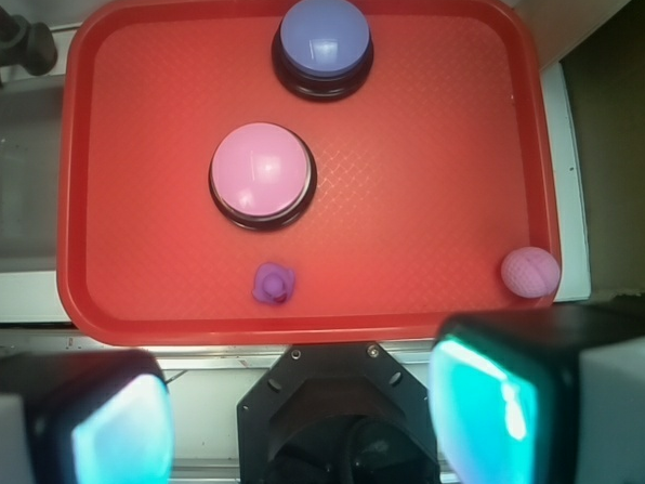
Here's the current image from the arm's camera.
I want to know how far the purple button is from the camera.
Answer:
11.4 inches
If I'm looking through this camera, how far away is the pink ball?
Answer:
11.2 inches
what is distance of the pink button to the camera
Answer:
10.4 inches
